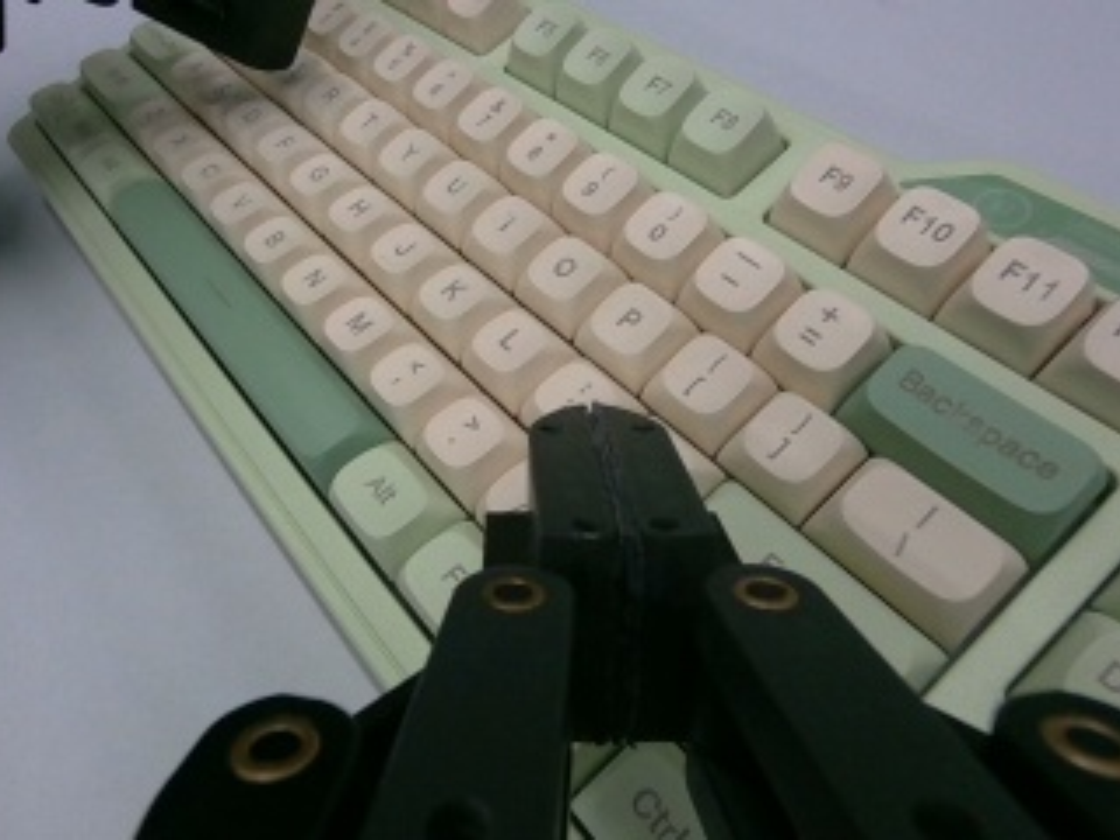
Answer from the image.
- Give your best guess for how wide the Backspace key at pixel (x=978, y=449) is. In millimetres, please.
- 17 millimetres
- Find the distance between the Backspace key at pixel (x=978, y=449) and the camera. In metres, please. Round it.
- 0.12 metres
